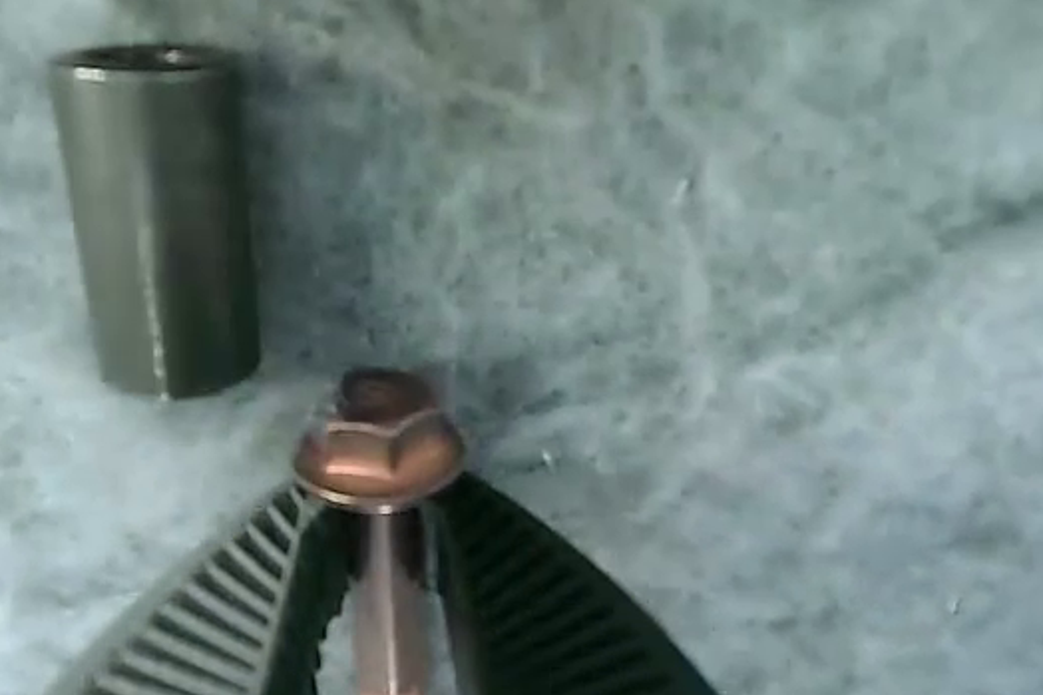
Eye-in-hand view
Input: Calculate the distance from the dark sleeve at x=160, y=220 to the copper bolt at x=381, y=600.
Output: 56 mm
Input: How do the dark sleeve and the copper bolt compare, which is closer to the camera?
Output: the dark sleeve
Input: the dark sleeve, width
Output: 17 mm
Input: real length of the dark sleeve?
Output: 34 mm
